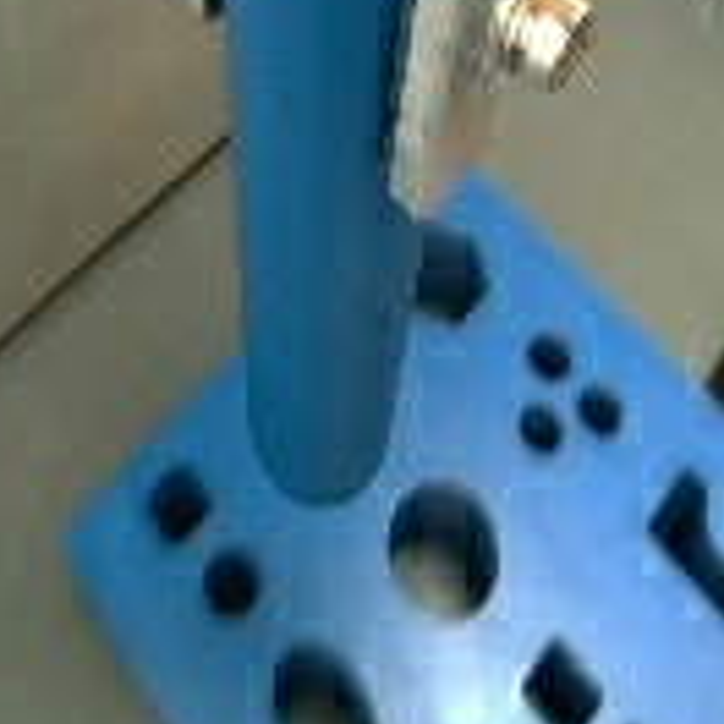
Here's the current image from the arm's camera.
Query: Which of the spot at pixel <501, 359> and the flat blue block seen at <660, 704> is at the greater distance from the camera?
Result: spot at pixel <501, 359>
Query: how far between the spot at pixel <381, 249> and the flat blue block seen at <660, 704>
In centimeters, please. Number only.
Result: 23.0
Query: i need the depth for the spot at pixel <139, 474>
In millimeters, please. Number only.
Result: 353
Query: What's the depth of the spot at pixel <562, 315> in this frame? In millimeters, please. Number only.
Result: 392
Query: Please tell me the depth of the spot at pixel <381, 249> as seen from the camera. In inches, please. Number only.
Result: 6.1
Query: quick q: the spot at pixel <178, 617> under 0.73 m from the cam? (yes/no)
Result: Yes.
